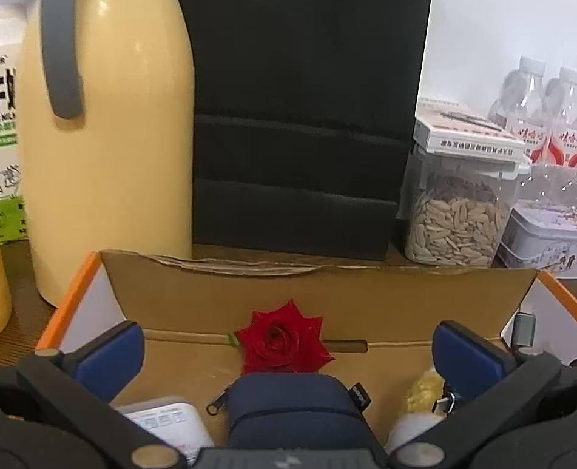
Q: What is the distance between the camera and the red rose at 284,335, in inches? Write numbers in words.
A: Eleven inches
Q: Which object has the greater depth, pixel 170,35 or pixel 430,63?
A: Pixel 430,63
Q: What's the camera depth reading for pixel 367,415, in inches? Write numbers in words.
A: Eleven inches
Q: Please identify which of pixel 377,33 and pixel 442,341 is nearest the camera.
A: Pixel 442,341
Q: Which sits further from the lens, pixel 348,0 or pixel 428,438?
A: Pixel 348,0
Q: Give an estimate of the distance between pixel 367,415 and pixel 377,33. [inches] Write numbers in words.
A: Twelve inches
